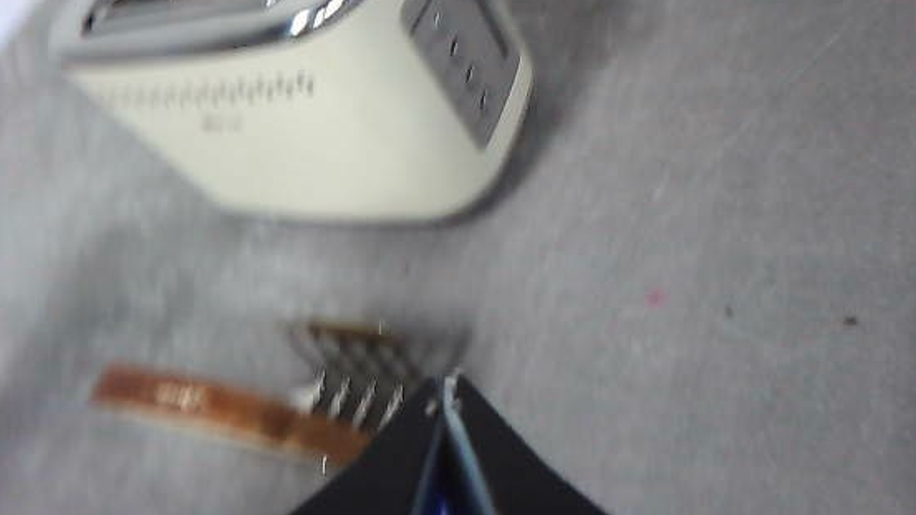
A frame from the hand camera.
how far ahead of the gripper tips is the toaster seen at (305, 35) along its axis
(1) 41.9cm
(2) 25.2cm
2
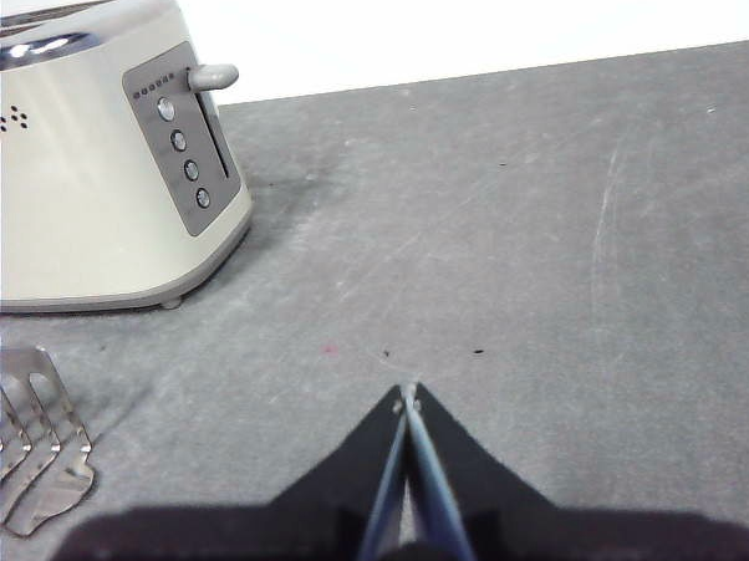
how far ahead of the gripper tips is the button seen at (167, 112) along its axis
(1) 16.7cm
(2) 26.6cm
2
